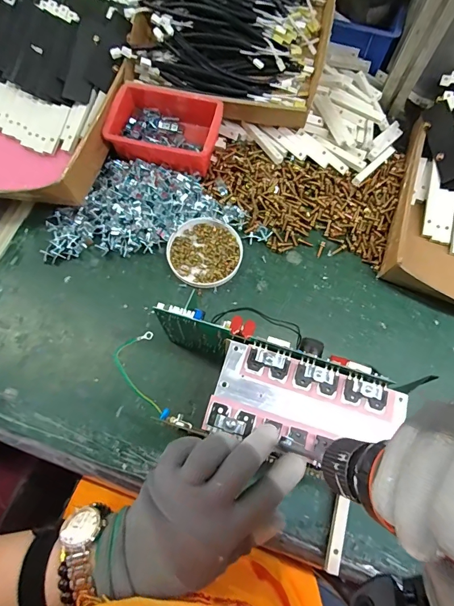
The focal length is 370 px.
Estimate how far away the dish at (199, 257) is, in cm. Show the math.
Endpoints: (165, 252), (243, 252)
Physical span ≈ 10.5 cm
Span in the image = 243 - 165 = 78 px
Depth = focal length × physical span / span in the image = 370 × 10.5 / 78 = 49.8 cm
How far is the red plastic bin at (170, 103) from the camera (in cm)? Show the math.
Endpoints: (108, 112), (217, 139)
Physical span ≈ 16.0 cm
Span in the image = √((217 - 108)² + (139 - 112)²) = 112 px
Depth = focal length × physical span / span in the image = 370 × 16.0 / 112 = 52.9 cm
